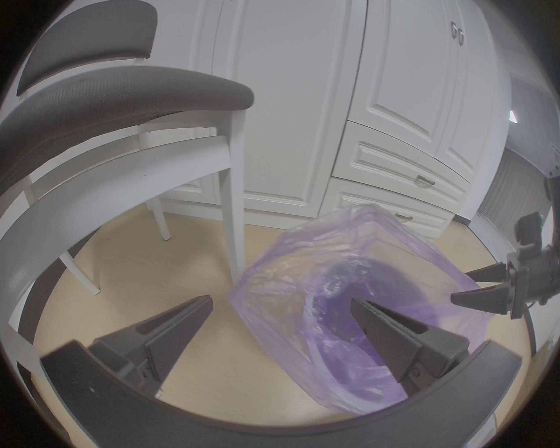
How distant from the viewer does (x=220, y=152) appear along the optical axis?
0.489 ft

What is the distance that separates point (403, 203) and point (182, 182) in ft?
2.375

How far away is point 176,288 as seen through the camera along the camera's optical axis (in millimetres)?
364

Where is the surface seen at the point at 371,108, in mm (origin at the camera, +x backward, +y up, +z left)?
(-332, 343, -270)

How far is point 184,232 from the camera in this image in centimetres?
53.9

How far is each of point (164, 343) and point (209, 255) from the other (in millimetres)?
477

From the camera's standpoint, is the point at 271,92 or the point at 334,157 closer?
the point at 271,92

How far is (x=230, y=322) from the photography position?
12.86 inches

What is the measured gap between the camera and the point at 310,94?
329 mm

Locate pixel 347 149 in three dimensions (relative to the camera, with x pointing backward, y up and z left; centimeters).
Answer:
(-41.5, 23.4, -21.1)

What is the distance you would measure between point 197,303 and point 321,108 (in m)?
0.491

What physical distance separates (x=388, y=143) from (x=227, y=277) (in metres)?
0.662

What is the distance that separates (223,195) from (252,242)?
376 millimetres

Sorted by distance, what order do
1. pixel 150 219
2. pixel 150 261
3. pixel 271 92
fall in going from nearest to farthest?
1. pixel 271 92
2. pixel 150 261
3. pixel 150 219

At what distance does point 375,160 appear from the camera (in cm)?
42.5

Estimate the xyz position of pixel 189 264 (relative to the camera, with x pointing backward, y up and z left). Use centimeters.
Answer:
(-43.9, -12.8, 29.2)

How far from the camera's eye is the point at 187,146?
113mm

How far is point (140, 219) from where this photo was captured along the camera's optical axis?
1.797 ft

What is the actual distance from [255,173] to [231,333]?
471mm

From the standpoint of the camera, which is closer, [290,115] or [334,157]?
[290,115]

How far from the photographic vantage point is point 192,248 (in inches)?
19.21

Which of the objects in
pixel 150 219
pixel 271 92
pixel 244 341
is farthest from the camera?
pixel 150 219

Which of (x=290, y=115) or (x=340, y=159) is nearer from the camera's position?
(x=290, y=115)
